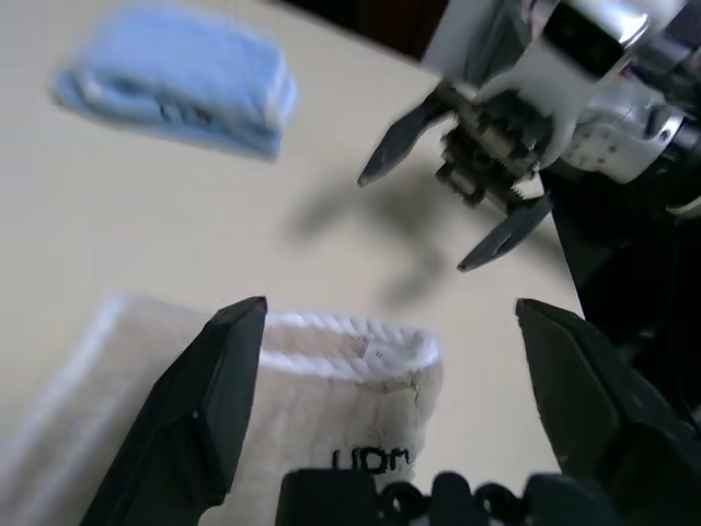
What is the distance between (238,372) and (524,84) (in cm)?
23.2

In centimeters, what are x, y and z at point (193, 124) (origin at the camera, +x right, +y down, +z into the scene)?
(-11.9, -10.9, 32.6)

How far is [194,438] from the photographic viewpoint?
0.074 meters

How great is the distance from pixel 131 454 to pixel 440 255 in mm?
297

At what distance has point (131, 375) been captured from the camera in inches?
7.88

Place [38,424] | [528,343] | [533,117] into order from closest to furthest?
[528,343], [38,424], [533,117]

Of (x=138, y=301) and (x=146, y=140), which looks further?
(x=146, y=140)

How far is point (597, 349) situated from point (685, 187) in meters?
0.292

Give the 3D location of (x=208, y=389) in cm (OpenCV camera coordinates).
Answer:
(-2.5, 2.2, 7.7)

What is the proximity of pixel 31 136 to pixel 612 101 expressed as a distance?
37.4 centimetres

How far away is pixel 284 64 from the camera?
0.356 m

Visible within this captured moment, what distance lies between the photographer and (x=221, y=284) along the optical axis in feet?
0.828

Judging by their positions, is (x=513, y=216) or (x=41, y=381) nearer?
(x=41, y=381)

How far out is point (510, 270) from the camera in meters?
0.362

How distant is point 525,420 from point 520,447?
20mm

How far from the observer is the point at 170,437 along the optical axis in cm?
6.9

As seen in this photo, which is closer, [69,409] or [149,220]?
[69,409]

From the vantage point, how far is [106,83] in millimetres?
296

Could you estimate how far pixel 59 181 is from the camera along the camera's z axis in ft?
0.852

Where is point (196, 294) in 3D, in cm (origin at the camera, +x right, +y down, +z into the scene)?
(-8.6, 1.4, 24.2)

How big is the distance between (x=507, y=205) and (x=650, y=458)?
0.217 m

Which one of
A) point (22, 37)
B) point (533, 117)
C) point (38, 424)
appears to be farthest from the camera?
point (22, 37)

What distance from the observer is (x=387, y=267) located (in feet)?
1.019
